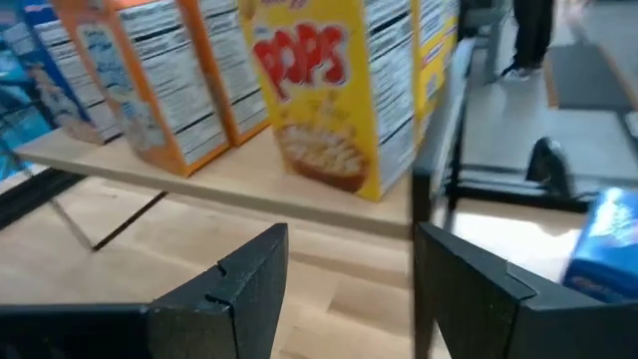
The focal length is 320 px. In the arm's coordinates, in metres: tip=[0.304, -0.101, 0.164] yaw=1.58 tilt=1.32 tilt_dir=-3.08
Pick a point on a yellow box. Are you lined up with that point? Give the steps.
Yellow box: pixel (431, 21)
Going straight down, the gripper lands: below the picture
Offset right in the picture ≈ 0.051 m
Offset up in the picture ≈ 0.102 m
Picture right, in the arm's axes = (cos(yaw), sin(yaw)) = (cos(1.58), sin(1.58)) = (-0.009, 1.000)
Picture up, in the arm's axes = (-sin(yaw), cos(yaw)) = (-1.000, -0.009)
Move = offset right × picture right + offset up × picture up = 0.051 × (-0.009, 1.000) + 0.102 × (-1.000, -0.009) = (-0.102, 0.050) m
New position = tip + move = (0.304, -0.101) + (-0.102, 0.050) = (0.202, -0.051) m
Distance to move = √((-0.102)² + 0.050²) = 0.114 m
Lined up (within 0.02 m)? 0.114 ≥ 0.02, so no
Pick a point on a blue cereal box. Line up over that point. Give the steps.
Blue cereal box: pixel (601, 273)
Going straight down, the gripper lands: below the picture
Offset right in the picture ≈ 0.107 m
Offset up in the picture ≈ 0.019 m
Picture right, in the arm's axes = (cos(yaw), sin(yaw)) = (cos(1.58), sin(1.58)) = (-0.009, 1.000)
Picture up, in the arm's axes = (-sin(yaw), cos(yaw)) = (-1.000, -0.009)
Move = offset right × picture right + offset up × picture up = 0.107 × (-0.009, 1.000) + 0.019 × (-1.000, -0.009) = (-0.020, 0.107) m
New position = tip + move = (0.304, -0.101) + (-0.020, 0.107) = (0.284, 0.006) m
Distance to move = √((-0.020)² + 0.107²) = 0.109 m
Lined up already (within 0.02 m)? 0.109 ≥ 0.02, so no
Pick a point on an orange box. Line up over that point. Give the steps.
Orange box: pixel (211, 18)
Going straight down, the gripper lands: below the picture
Offset right in the picture ≈ -0.073 m
Offset up in the picture ≈ 0.143 m
Picture right, in the arm's axes = (cos(yaw), sin(yaw)) = (cos(1.58), sin(1.58)) = (-0.009, 1.000)
Picture up, in the arm's axes = (-sin(yaw), cos(yaw)) = (-1.000, -0.009)
Move = offset right × picture right + offset up × picture up = -0.073 × (-0.009, 1.000) + 0.143 × (-1.000, -0.009) = (-0.142, -0.074) m
New position = tip + move = (0.304, -0.101) + (-0.142, -0.074) = (0.162, -0.175) m
Distance to move = √((-0.142)² + (-0.074)²) = 0.160 m
Lined up already (within 0.02 m)? 0.160 ≥ 0.02, so no
